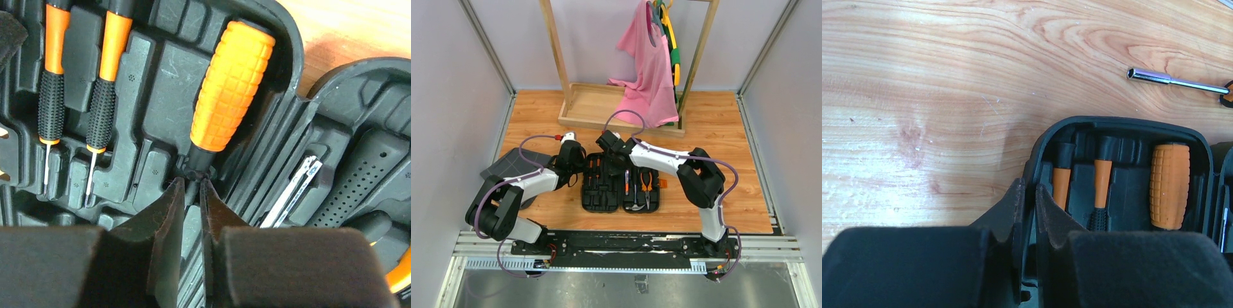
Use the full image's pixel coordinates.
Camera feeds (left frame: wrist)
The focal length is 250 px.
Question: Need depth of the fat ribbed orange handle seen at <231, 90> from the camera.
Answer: 11.0 centimetres

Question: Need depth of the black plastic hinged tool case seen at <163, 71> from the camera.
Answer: 12.8 centimetres

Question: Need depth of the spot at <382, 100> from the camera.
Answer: 12.9 centimetres

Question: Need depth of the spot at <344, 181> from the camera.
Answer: 13.9 centimetres

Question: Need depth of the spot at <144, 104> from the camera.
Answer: 13.3 centimetres

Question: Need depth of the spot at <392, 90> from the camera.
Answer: 12.6 centimetres

